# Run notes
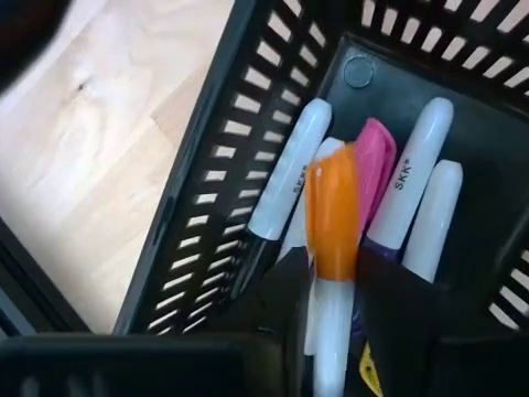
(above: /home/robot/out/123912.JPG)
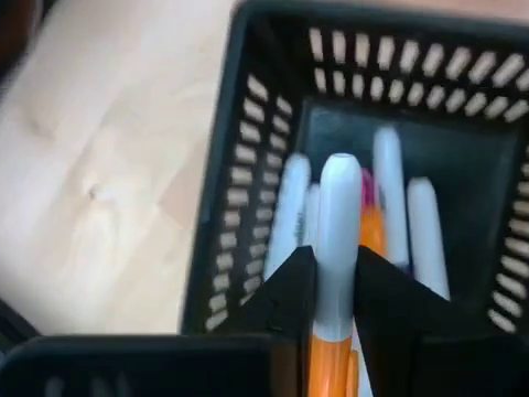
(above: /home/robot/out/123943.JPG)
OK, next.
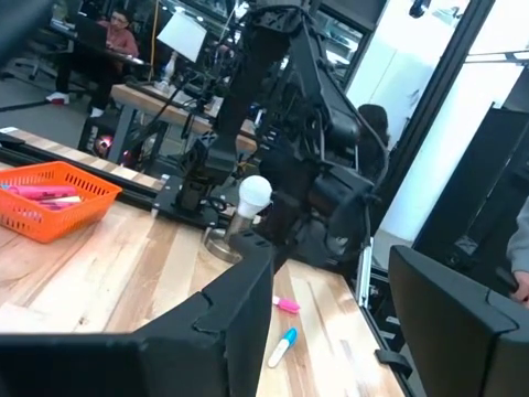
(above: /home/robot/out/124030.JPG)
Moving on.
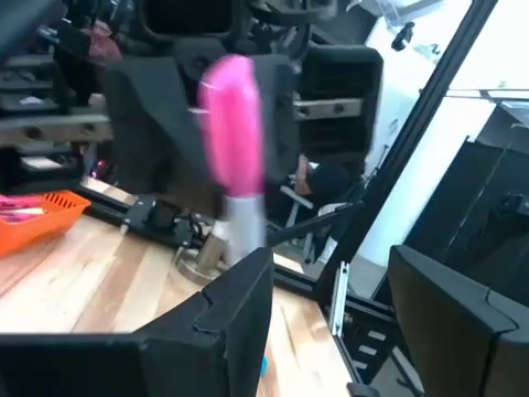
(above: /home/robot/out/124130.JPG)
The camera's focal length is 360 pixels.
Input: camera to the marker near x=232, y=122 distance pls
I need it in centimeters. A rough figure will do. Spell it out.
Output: Ten centimetres.
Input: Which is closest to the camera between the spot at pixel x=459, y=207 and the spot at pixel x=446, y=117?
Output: The spot at pixel x=459, y=207.
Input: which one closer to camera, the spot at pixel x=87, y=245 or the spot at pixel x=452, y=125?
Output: The spot at pixel x=87, y=245.
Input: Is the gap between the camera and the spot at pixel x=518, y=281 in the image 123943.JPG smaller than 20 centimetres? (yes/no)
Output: Yes.
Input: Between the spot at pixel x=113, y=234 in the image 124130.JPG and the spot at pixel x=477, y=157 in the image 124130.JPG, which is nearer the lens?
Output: The spot at pixel x=113, y=234 in the image 124130.JPG.
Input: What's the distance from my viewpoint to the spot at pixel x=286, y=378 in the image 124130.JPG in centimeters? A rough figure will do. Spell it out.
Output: Forty-nine centimetres.
